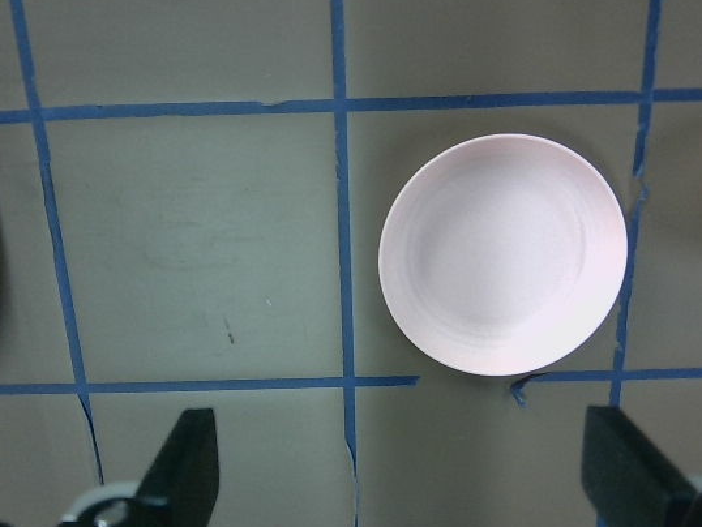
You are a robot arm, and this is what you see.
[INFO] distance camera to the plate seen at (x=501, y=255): 20 inches
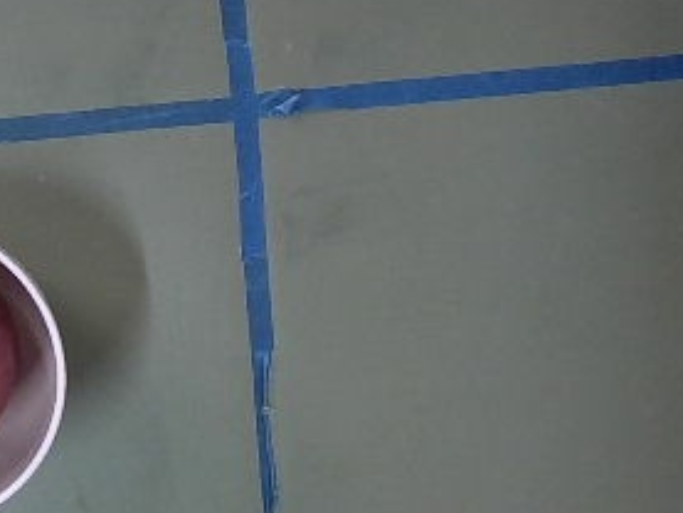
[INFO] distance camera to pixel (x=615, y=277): 19 inches
